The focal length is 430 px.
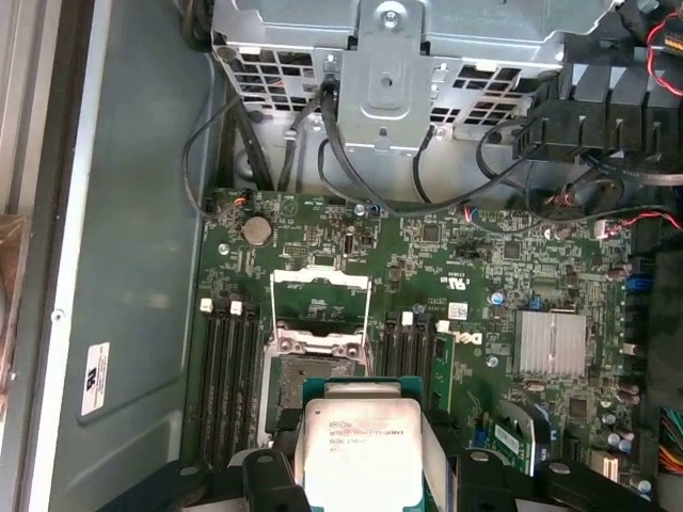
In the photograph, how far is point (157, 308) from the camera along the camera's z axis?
24.7cm

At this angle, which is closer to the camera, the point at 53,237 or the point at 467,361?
the point at 53,237

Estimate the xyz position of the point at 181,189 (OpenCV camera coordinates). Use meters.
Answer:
(-0.100, -0.045, 0.269)

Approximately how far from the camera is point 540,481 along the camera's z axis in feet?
0.34

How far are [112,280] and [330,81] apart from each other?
16.2 cm

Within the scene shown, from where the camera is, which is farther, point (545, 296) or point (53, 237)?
point (545, 296)

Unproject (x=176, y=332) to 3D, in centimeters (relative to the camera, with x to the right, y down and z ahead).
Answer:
(-10.6, 4.7, 27.6)

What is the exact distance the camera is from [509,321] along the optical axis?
295 millimetres

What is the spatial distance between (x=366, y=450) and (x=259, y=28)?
21.8cm

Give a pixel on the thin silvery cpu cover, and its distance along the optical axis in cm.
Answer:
(319, 275), 25.3 cm

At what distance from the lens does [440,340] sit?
0.28 meters

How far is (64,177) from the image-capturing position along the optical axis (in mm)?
155

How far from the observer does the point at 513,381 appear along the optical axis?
0.29m

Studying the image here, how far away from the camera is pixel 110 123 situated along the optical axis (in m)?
0.18

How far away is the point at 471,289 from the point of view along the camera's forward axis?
297 millimetres

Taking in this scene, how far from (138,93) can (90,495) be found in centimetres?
19.2

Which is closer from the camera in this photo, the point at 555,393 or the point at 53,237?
the point at 53,237

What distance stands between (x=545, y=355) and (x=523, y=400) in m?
0.04
